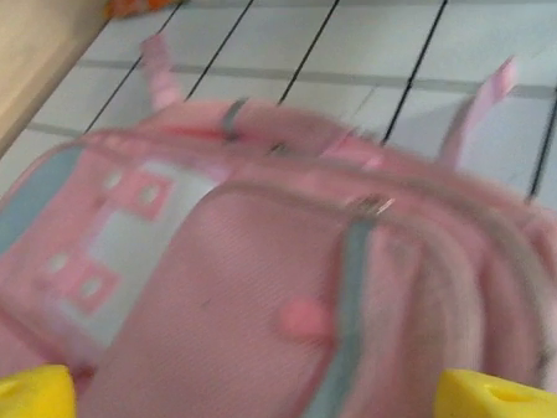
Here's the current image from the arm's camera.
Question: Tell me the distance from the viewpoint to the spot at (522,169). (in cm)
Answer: 31.4 centimetres or so.

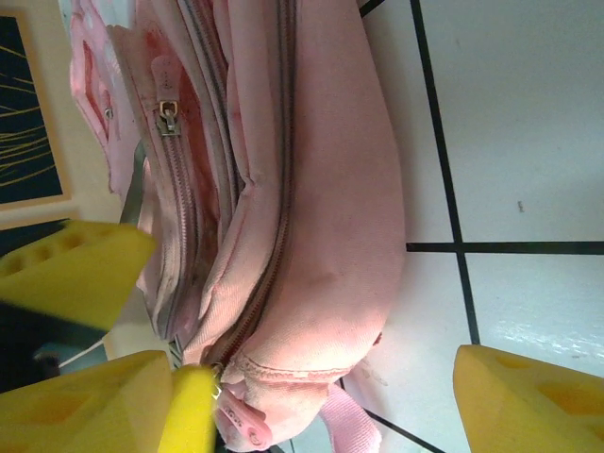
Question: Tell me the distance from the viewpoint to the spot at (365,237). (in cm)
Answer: 14.2 centimetres or so.

